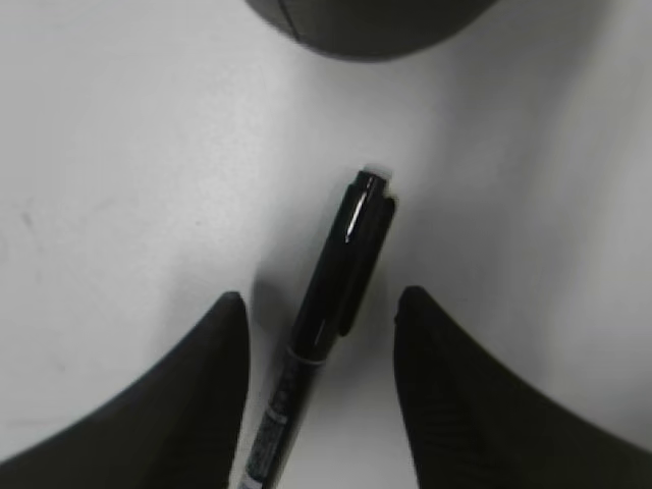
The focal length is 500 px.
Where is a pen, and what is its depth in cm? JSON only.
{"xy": [324, 306], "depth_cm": 12.5}
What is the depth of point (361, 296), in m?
0.13
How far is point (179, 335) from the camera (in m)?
0.14
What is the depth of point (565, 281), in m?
0.13
